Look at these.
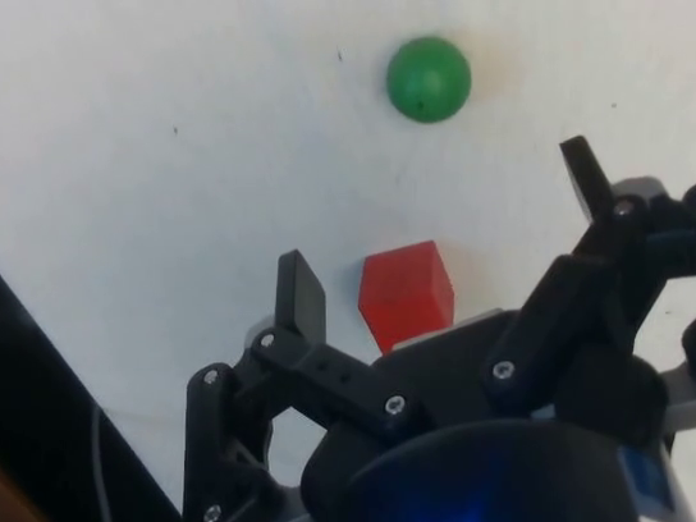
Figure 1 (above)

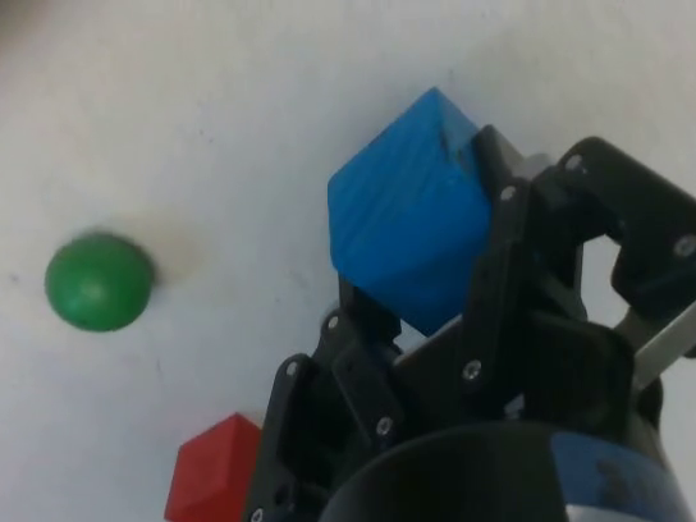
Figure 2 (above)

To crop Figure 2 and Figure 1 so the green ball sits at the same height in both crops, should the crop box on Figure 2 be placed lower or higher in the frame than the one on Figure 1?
lower
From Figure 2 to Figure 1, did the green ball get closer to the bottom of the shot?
no
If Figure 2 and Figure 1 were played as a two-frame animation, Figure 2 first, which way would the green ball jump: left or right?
right
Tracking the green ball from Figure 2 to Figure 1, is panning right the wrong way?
no
